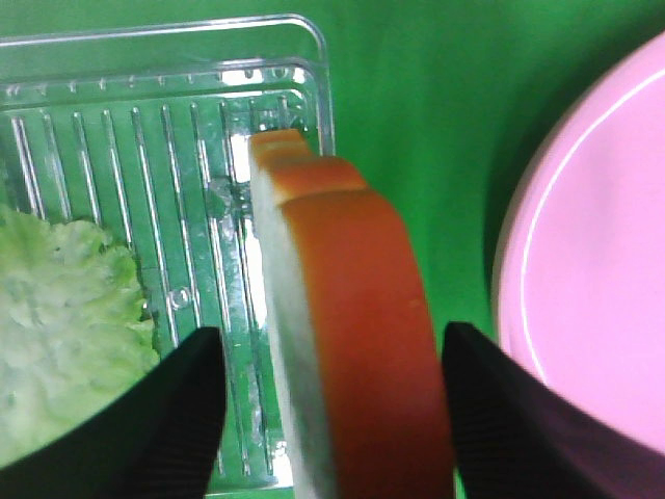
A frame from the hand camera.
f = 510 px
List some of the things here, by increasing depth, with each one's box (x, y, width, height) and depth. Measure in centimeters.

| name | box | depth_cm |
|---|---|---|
| clear plastic tray | [0, 15, 334, 481] | 19.8 |
| green lettuce | [0, 207, 158, 260] | 20.3 |
| pink plate | [494, 34, 171, 419] | 20.7 |

